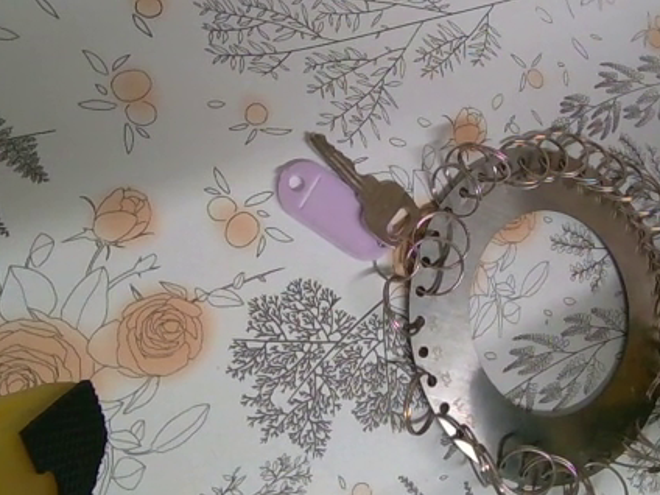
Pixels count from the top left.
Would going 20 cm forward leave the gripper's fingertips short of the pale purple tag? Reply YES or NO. NO
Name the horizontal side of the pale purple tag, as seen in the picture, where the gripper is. right
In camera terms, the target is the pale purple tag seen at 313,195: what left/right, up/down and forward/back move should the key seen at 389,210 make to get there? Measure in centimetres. 2.8 cm left; 0.6 cm up; 1.2 cm back
